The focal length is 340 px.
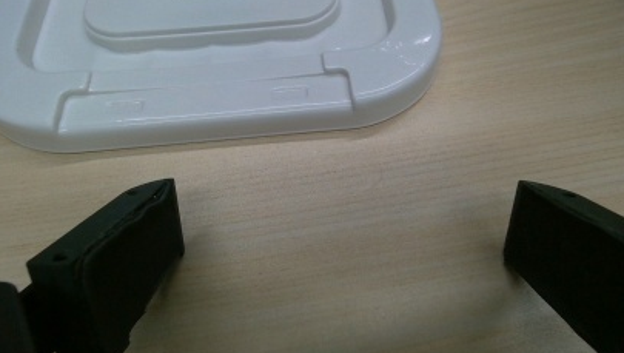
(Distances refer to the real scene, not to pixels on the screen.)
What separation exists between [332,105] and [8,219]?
0.110 metres

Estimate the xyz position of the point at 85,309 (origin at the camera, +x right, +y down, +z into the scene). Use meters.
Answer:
(-0.038, 0.022, 0.056)

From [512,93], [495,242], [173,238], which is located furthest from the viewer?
[512,93]

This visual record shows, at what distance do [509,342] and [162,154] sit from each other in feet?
0.396

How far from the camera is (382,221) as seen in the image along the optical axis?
0.105m

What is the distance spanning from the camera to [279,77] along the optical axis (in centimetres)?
11.6

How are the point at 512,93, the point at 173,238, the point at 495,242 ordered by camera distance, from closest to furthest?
1. the point at 173,238
2. the point at 495,242
3. the point at 512,93

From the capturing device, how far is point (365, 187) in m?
0.110

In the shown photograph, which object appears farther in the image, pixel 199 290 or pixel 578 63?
pixel 578 63

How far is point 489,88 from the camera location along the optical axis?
0.126m

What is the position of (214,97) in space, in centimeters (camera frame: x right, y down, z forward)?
(-3.3, -2.6, 11.2)

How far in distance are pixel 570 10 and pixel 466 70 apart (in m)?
0.062

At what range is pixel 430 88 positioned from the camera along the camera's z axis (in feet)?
0.415

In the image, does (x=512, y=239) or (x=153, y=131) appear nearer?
(x=512, y=239)

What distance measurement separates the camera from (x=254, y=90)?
0.374 ft

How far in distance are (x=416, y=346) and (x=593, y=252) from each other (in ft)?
0.160

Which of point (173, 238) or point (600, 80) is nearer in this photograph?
point (173, 238)

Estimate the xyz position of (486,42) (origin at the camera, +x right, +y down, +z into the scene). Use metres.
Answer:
(0.072, -0.055, 0.136)

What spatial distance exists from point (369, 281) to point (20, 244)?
0.107 m

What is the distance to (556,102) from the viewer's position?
0.124 m

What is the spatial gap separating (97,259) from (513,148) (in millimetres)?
124

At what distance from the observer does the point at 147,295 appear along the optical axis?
7.2 centimetres

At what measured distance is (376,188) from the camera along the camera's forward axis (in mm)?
110
